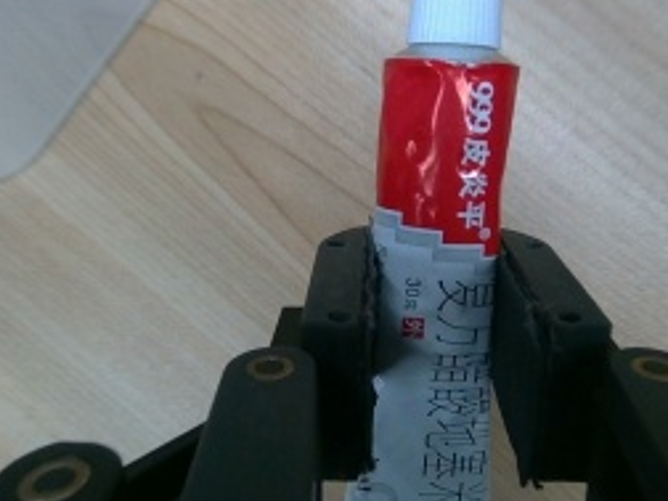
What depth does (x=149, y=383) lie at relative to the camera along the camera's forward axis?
0.554ft

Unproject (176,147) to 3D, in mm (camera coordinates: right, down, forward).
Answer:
(-42, -28, 159)

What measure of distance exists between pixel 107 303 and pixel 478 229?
0.385ft

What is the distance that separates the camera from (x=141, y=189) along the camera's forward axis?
0.162m

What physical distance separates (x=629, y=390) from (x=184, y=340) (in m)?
0.127

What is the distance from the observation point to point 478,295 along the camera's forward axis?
0.093m

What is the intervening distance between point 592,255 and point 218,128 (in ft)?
0.342

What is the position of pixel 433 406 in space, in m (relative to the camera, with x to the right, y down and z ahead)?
(0.016, 0.026, 0.094)

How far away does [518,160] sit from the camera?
0.476 ft

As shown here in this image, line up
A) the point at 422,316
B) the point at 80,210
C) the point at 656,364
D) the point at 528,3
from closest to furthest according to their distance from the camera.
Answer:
the point at 656,364 < the point at 422,316 < the point at 528,3 < the point at 80,210

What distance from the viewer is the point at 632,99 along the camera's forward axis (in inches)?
5.43

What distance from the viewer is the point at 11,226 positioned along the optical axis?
0.170 meters

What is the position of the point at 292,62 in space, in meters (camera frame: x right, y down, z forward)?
(-0.010, -0.049, 0.151)

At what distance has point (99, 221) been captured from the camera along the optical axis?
16.5 cm

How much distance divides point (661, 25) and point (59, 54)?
6.18 inches

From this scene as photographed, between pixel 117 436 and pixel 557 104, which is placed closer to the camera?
pixel 557 104

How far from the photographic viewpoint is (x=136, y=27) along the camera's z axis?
0.516 ft

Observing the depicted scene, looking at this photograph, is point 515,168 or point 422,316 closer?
point 422,316

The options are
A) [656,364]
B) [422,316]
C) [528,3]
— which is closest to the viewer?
[656,364]

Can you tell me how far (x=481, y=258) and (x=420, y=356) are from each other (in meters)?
0.019

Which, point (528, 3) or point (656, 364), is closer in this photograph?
point (656, 364)

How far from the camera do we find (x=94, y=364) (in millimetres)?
171
